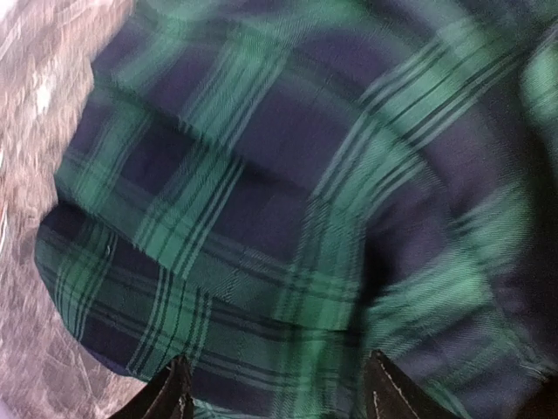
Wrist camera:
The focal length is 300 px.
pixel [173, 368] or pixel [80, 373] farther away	pixel [80, 373]
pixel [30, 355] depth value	222 millimetres
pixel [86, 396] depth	208 millimetres
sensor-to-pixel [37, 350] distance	219 millimetres
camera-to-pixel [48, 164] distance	212 millimetres
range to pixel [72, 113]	207 millimetres
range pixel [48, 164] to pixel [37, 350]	191 millimetres
